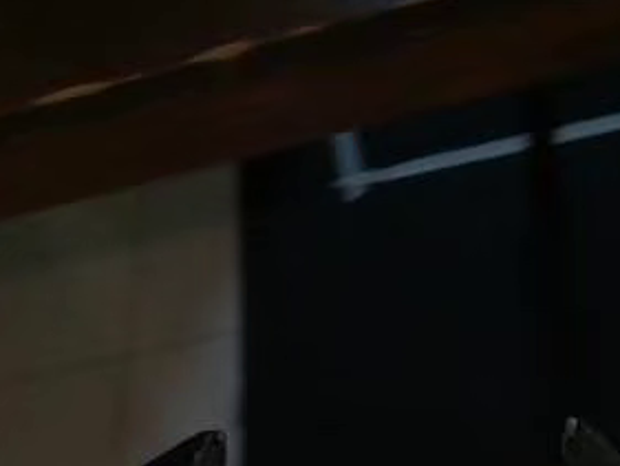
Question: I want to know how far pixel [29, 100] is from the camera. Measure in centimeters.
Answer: Around 42.6 centimeters.

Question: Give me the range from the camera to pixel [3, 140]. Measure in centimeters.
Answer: Around 43.6 centimeters.

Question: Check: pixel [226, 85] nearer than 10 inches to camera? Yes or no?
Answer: No.

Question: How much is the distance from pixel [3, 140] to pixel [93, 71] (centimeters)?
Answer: Around 5.6 centimeters.

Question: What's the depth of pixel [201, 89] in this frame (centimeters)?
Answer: Around 42.1 centimeters.

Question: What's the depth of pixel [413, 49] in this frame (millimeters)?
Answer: Around 416 millimeters.

